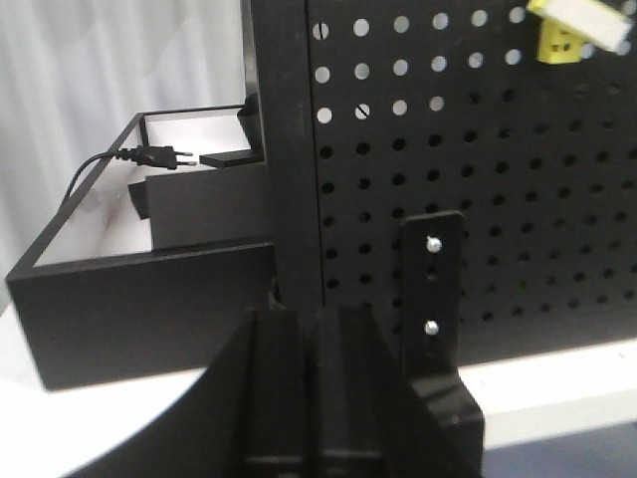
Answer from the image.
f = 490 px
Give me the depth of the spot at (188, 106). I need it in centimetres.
93.5
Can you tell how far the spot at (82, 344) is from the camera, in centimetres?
26.6
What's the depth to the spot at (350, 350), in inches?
3.6
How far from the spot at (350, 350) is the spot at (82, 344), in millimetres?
222
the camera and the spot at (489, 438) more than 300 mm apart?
No
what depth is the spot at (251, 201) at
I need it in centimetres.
27.5
